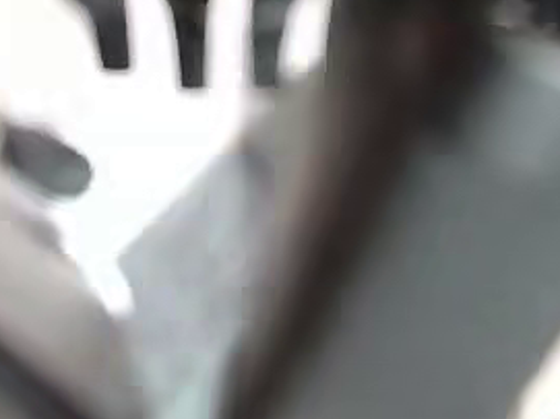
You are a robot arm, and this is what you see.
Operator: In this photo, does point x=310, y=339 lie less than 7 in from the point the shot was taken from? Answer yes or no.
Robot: Yes.
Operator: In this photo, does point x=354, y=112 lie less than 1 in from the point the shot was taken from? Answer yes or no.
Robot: No.
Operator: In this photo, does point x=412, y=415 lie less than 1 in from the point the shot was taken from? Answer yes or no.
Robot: No.
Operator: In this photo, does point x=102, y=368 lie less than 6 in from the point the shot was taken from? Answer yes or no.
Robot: Yes.
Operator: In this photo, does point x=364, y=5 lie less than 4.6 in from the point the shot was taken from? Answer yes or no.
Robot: Yes.
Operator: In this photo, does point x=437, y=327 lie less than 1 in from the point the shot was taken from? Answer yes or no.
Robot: No.
